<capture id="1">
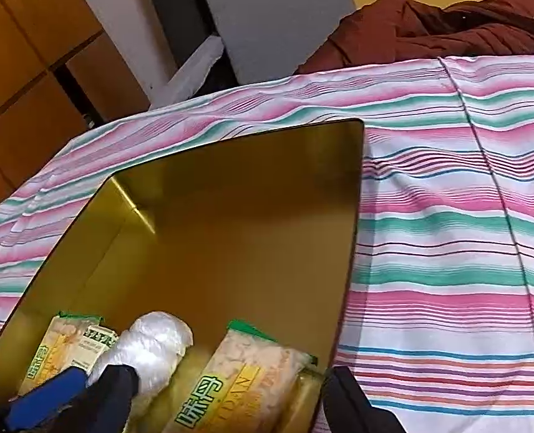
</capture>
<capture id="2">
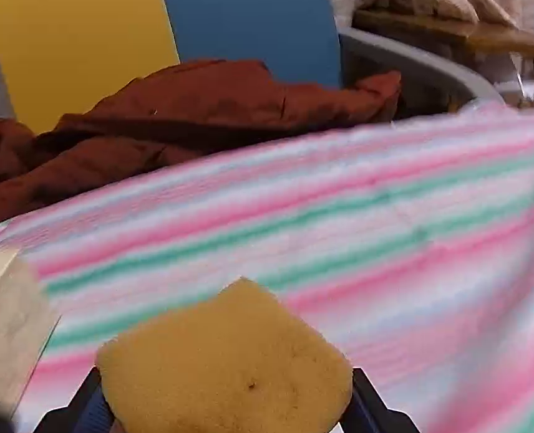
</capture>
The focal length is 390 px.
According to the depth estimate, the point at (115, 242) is 24cm from the camera.
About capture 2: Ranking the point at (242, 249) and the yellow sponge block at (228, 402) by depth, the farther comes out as the point at (242, 249).
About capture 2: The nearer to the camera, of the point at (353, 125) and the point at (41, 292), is the point at (41, 292).
